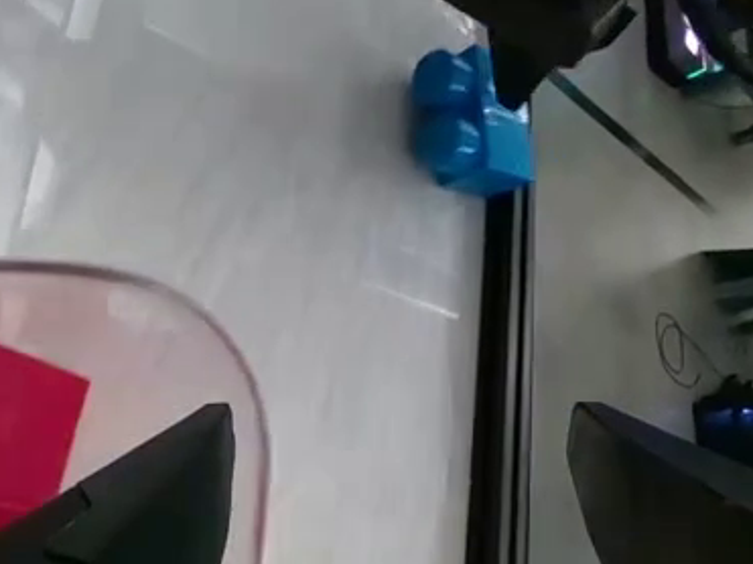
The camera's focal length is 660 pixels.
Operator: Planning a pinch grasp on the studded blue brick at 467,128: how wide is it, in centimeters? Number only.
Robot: 6.0
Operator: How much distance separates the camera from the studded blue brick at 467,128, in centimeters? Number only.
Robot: 31.1
